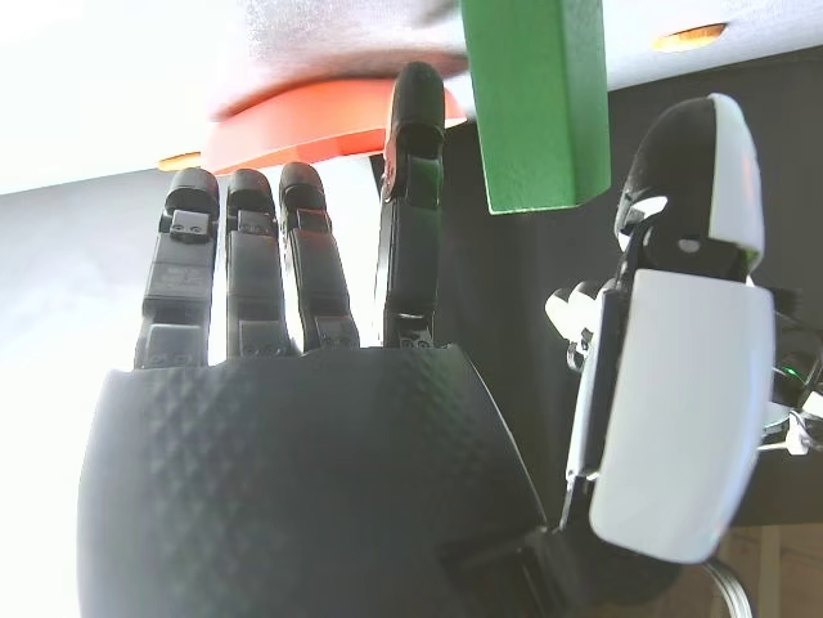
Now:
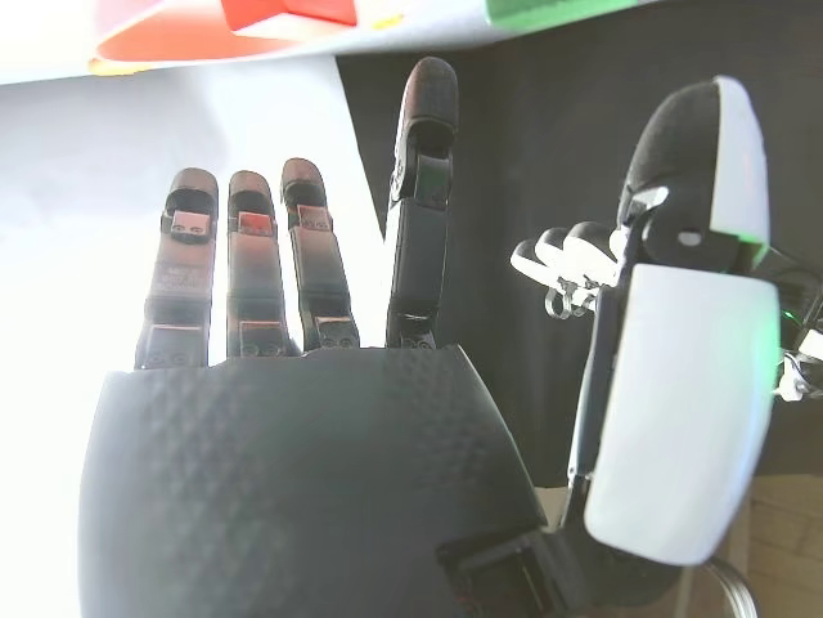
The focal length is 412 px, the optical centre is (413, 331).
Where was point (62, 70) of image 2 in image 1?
[134, 165]
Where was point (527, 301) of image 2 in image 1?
[542, 350]
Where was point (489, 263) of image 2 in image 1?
[504, 314]
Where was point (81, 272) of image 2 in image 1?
[135, 333]
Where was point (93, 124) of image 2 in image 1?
[152, 202]
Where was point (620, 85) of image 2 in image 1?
[624, 152]
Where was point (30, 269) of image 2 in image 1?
[92, 332]
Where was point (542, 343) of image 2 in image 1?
[557, 390]
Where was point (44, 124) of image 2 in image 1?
[111, 204]
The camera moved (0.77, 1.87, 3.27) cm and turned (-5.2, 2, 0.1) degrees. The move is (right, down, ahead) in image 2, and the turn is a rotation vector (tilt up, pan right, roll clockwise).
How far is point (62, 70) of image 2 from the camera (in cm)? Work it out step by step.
Match in image 1: (134, 165)
Lens distortion: too large to triangulate
Depth by eye ≈ 25.8 cm
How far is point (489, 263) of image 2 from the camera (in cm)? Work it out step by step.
Match in image 1: (504, 314)
Lens distortion: small
With the camera's turn undone = (504, 314) rotated by (5.2, -2, -0.1) degrees = (490, 276)
Parallax in y = 276 - 263 = 13 px
Pixels from centre = 276 - 331 = -55 px
Depth = (focal length · move down - pixels from centre · move ahead) / parallax = (412 · 1.87 - (-55) · 3.27) / 13 = (770.44 - (-179.85)) / 13 = 950.29 / 13 = 73.1 cm
